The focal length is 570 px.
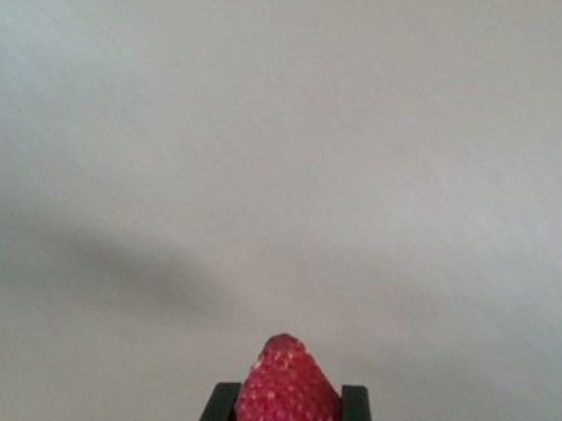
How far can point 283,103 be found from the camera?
0.26 meters

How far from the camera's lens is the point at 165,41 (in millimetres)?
253

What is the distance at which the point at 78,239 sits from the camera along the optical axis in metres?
0.26

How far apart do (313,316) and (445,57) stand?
0.13 m

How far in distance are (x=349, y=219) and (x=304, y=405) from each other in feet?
0.43

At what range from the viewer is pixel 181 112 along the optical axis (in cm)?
25.5

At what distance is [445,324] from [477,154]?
81mm

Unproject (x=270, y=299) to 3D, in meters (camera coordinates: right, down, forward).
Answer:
(-0.004, 0.041, 0.260)

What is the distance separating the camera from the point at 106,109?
25.4 cm

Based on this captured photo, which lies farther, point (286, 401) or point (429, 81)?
point (429, 81)

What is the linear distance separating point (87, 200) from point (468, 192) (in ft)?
0.56

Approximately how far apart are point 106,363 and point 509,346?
0.618 feet

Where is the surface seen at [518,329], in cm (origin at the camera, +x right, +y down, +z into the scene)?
(11.4, 5.7, 26.3)

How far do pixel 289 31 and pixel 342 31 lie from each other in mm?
23

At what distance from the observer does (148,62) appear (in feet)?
0.83

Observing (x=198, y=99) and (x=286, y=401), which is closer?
(x=286, y=401)

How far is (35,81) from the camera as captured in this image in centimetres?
25.3

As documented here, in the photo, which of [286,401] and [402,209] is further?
[402,209]

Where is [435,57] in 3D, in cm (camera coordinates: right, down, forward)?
(7.0, -6.9, 25.4)

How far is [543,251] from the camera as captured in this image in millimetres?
261

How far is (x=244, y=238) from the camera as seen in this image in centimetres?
25.8
